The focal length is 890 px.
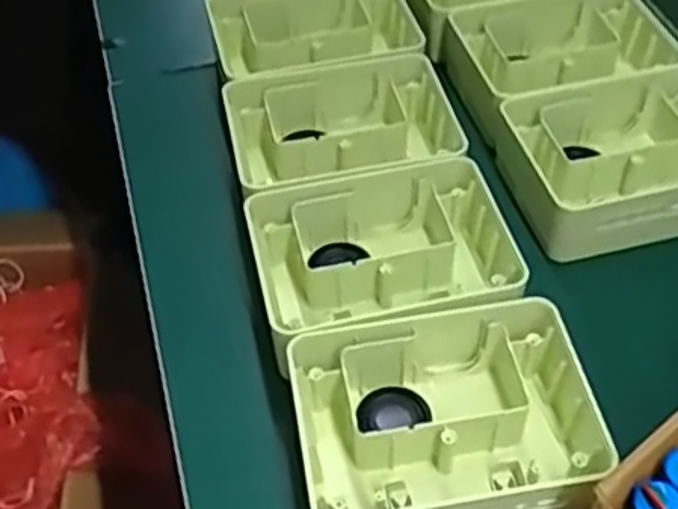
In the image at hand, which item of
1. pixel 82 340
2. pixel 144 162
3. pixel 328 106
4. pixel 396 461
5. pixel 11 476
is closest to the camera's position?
pixel 396 461

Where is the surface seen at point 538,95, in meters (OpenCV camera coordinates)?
(0.129, -0.103, 0.575)

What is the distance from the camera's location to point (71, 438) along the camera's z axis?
879 mm

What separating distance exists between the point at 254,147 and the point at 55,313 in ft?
1.71

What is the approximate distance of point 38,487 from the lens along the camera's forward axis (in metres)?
0.87

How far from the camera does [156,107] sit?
0.68 meters

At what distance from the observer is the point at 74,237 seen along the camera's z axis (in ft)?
3.61

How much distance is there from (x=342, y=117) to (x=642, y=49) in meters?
0.22

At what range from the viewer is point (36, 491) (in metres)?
0.86

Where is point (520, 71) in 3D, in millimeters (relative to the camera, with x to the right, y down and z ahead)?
(126, -127, 618)

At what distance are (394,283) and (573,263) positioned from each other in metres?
0.12

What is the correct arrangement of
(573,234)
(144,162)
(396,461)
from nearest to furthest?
(396,461), (573,234), (144,162)

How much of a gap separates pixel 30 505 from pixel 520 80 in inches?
23.85

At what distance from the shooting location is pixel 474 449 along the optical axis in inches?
17.99

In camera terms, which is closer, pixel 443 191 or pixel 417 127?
pixel 443 191

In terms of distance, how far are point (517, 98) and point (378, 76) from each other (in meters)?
0.10

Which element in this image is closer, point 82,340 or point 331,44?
point 331,44

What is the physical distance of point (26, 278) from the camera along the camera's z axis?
1.07 metres

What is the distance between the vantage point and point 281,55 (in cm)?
64.0

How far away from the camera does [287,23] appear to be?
2.205ft

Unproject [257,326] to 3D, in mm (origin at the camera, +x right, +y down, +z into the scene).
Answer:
(-48, 43, 532)

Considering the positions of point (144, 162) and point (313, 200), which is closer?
point (313, 200)

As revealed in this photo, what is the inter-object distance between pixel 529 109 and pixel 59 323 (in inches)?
26.30
